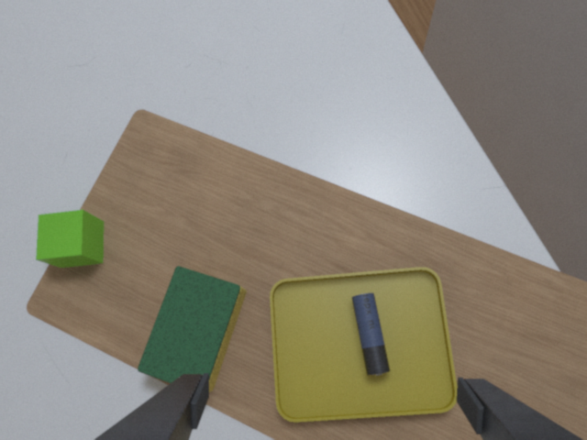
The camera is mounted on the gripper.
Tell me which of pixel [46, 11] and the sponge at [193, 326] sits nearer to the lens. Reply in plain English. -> The sponge at [193, 326] is in front.
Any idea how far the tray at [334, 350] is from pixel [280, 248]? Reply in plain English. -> ~11.0 centimeters
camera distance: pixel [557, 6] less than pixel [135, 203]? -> No.
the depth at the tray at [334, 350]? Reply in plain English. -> Roughly 45.5 centimeters from the viewpoint.
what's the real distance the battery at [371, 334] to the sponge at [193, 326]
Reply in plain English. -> Around 15.8 centimeters, point to point.
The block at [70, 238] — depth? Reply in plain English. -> I'd say 46.5 centimeters.
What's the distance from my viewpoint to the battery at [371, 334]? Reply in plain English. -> Depth: 43.6 centimeters.
